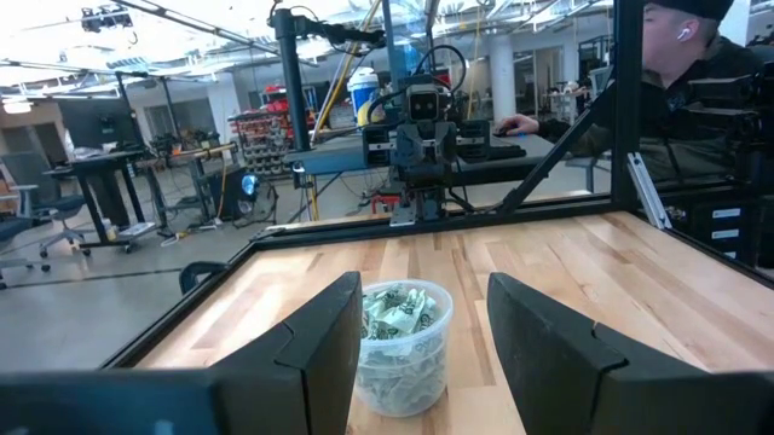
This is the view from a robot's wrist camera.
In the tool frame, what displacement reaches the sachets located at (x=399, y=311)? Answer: left by 4 millimeters, down by 105 millimeters and forward by 152 millimeters
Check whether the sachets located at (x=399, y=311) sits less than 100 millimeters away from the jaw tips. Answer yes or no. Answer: no
